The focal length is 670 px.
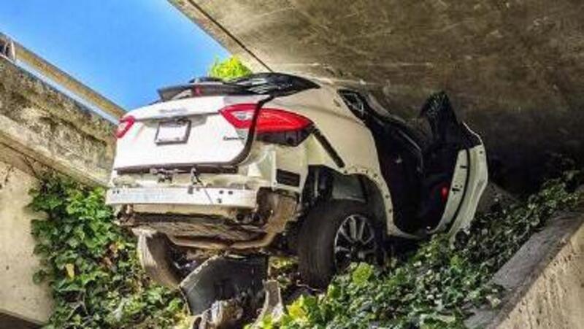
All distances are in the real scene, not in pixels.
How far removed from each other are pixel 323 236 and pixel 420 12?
226 centimetres

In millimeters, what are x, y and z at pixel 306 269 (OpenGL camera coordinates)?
(111, -821, -5211)

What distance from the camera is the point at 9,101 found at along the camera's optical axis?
6.95m

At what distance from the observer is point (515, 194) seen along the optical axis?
830cm

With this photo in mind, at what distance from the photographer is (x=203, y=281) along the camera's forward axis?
5953 millimetres

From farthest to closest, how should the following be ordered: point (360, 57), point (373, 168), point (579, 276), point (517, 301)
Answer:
point (360, 57)
point (373, 168)
point (579, 276)
point (517, 301)

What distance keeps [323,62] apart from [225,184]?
9.57 feet

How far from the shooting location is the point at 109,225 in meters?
7.48

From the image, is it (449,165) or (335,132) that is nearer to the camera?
(335,132)

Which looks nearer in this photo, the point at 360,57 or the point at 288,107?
the point at 288,107

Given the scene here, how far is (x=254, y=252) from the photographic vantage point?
220 inches

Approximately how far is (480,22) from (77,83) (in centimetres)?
492

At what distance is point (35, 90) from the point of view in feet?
23.8

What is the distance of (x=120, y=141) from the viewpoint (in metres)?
5.35

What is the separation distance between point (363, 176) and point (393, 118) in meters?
1.00

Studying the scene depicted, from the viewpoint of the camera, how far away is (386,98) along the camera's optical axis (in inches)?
302

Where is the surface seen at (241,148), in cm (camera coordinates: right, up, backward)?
(-36, 12, -478)

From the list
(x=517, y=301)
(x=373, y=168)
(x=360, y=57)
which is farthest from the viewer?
(x=360, y=57)

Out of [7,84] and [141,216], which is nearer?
[141,216]

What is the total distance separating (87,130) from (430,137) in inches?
154

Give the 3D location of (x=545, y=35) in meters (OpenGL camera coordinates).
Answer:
(2.27, 1.15, -5.96)

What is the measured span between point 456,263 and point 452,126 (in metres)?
2.27

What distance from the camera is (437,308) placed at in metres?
3.75
